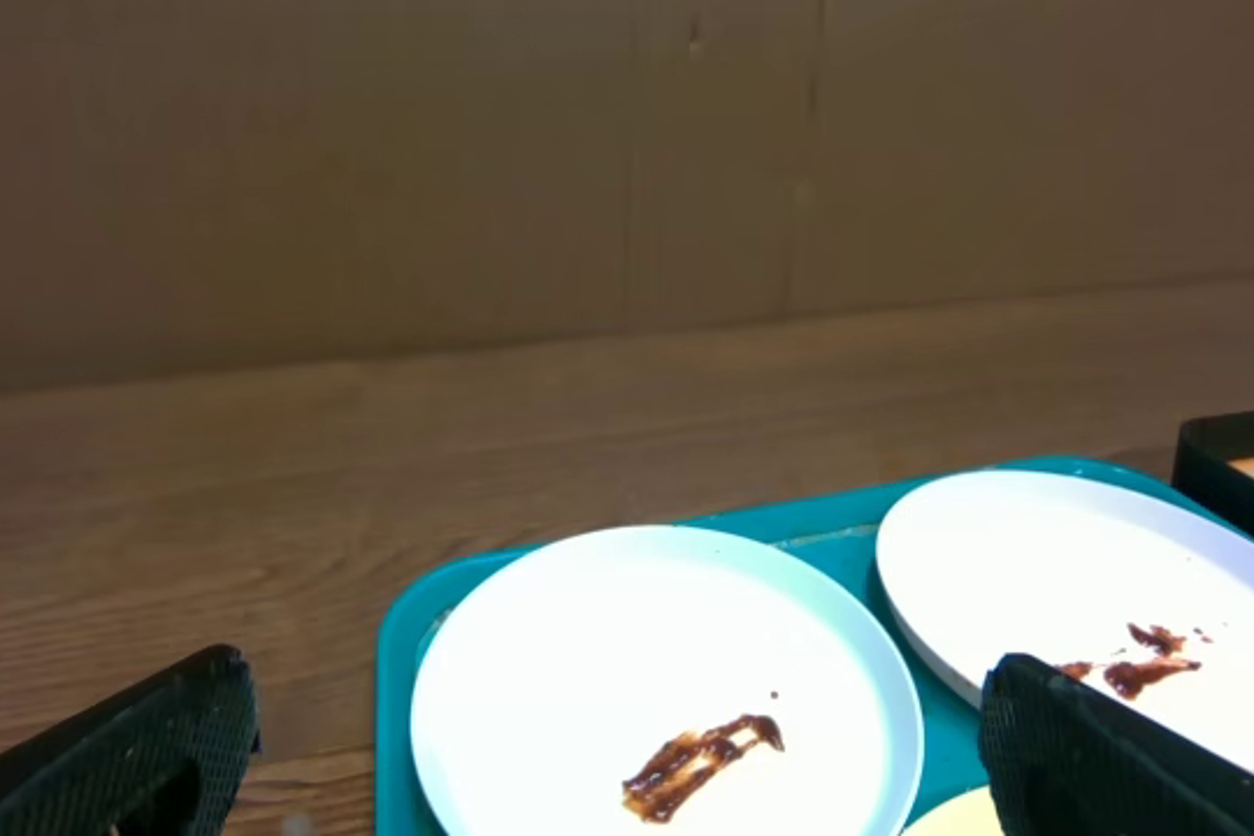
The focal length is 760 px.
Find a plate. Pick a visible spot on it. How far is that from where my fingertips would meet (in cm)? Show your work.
Where the fingertips would meet: pixel (612, 686), depth ≈ 9.5 cm
Plate: pixel (653, 630), depth ≈ 33.5 cm
Forward = object depth - fingertip depth = 33.5 - 9.5 = 24.0 cm
Right of the fingertips ≈ 1.6 cm
Down from the fingertips ≈ 6.0 cm
Straight-line distance = √(forward² + right² + down²) = √(24.0² + 1.6² + 6.0²) = 24.8 cm
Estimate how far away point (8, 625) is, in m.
0.343
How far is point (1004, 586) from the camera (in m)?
0.357
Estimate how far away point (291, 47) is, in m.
0.489
